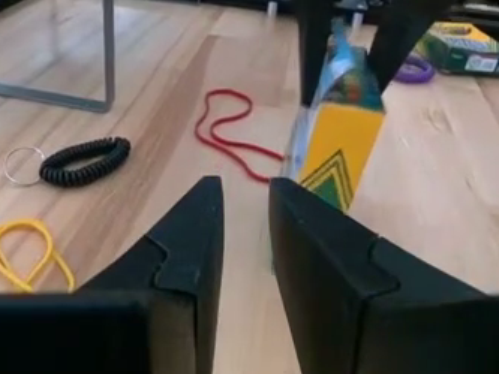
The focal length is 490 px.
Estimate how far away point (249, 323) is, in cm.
21.7
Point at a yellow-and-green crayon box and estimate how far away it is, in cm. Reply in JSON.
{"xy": [337, 127], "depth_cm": 18.5}
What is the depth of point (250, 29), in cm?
57.2
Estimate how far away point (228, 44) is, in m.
0.523
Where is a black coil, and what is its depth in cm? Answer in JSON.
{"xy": [111, 148], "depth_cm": 32.4}
